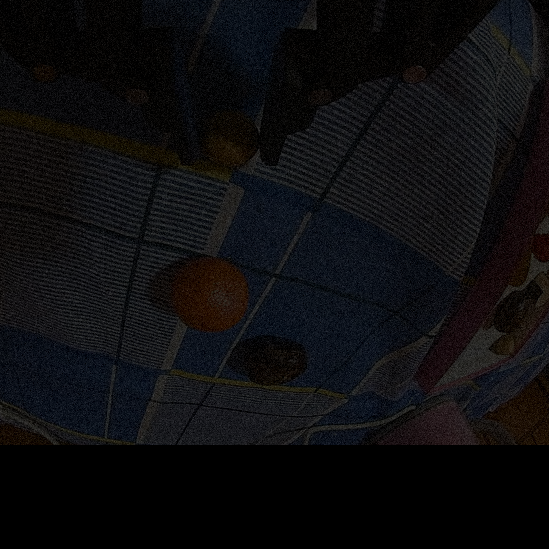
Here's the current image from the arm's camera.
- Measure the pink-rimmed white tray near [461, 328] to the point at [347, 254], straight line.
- 149 millimetres
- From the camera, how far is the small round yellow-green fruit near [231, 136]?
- 115 millimetres
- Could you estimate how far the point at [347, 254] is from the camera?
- 179 millimetres
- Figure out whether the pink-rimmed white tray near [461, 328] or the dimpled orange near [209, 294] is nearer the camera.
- The dimpled orange
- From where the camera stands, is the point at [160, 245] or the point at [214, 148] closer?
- The point at [214, 148]
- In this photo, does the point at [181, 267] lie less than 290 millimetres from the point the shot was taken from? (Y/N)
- Y
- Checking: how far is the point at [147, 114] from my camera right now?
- 86 millimetres
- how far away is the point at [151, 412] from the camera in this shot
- 230 millimetres
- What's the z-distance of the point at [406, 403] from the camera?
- 321 millimetres
